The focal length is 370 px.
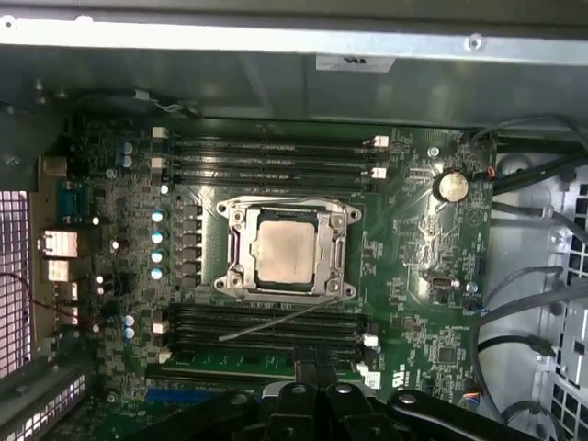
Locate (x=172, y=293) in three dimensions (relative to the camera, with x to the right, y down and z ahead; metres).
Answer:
(-0.090, 0.051, 0.271)

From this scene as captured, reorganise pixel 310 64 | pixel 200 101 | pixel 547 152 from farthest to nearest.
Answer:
pixel 547 152, pixel 200 101, pixel 310 64

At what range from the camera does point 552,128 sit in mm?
241

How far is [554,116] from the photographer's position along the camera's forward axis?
0.208 meters

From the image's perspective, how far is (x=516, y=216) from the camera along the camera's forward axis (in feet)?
0.898

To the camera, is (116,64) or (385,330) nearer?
(116,64)

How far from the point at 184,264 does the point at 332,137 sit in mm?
140

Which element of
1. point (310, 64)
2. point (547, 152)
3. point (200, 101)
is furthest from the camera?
point (547, 152)

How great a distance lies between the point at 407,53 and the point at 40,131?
199 mm

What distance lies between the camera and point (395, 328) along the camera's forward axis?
0.268m

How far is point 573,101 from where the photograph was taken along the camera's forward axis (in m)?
0.179

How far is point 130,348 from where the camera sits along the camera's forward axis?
27.7 cm

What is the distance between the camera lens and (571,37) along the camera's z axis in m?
0.105

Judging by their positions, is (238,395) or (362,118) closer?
(238,395)

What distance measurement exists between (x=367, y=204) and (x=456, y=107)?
8.7cm

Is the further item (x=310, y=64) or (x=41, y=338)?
(x=41, y=338)

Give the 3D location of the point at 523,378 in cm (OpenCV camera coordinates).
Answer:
(18.1, 12.0, 28.3)

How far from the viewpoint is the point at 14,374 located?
22.5cm

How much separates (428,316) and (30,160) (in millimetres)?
279

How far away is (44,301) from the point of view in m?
0.247

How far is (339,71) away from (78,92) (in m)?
0.148

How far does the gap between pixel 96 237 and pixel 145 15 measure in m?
0.199

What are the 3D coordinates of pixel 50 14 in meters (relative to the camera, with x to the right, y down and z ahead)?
(-0.073, -0.064, 0.109)
